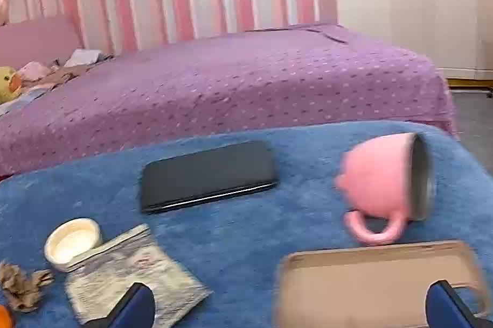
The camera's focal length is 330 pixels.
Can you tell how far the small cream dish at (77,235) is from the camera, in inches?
Roughly 11.3 inches.
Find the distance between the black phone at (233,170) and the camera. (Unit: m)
0.357 metres from the camera.
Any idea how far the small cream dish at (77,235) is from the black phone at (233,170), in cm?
It comes to 18.2 centimetres.
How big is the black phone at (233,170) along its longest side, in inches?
Roughly 5.9 inches.
